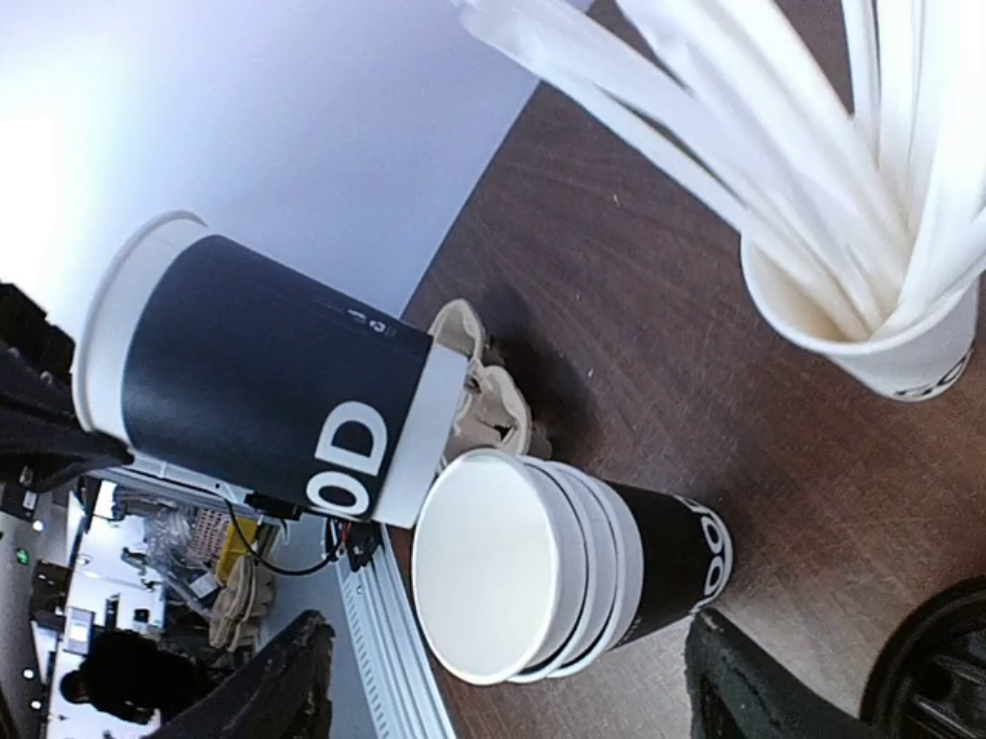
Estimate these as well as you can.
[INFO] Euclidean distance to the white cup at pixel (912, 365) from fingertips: 156 mm
